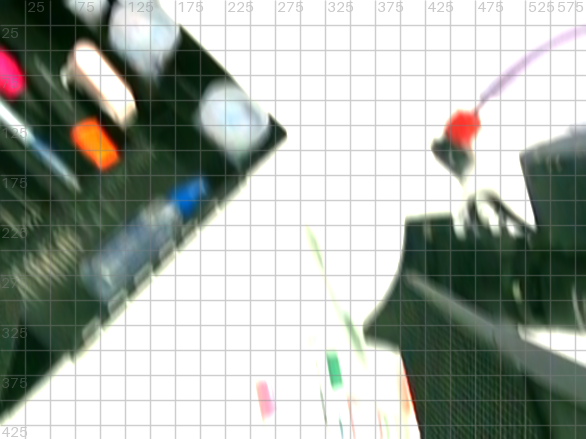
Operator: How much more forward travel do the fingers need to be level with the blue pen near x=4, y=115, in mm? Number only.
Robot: 289
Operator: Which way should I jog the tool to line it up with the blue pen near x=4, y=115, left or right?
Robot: left
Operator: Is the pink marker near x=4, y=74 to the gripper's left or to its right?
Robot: left
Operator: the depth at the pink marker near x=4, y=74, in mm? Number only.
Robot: 480
